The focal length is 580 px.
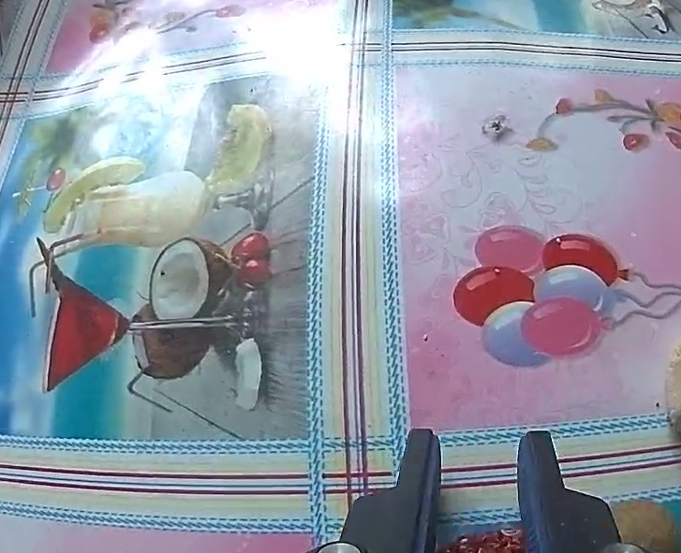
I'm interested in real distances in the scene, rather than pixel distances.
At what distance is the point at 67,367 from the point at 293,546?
83 millimetres

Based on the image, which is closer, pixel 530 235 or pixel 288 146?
pixel 530 235

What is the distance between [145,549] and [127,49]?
18.3cm

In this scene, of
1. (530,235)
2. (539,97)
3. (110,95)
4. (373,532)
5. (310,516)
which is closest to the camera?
(373,532)

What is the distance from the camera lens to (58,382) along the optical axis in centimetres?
15.2

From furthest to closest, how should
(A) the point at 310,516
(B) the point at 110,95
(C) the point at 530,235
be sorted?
(B) the point at 110,95, (C) the point at 530,235, (A) the point at 310,516

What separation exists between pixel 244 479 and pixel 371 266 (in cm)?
6.4

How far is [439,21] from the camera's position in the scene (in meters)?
0.200

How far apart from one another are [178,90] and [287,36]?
0.044 m

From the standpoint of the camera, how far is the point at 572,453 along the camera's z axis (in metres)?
0.125

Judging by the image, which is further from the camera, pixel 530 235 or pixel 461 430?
pixel 530 235

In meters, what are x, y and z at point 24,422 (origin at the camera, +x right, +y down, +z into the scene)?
(-0.095, 0.039, 0.148)

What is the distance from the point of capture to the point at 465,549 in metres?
0.106

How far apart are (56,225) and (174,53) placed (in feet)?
0.261

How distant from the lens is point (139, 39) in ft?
0.705

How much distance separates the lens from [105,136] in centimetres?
19.2

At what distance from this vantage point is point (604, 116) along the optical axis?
17.1 centimetres

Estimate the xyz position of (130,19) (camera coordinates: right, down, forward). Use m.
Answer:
(-0.096, -0.110, 0.222)

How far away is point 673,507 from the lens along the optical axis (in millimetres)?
115

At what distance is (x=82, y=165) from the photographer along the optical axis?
18.7 cm

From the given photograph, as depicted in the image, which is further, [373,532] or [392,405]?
[392,405]

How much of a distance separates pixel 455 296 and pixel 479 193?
0.110 feet

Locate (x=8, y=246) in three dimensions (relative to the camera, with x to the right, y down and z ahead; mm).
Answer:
(-117, -12, 178)
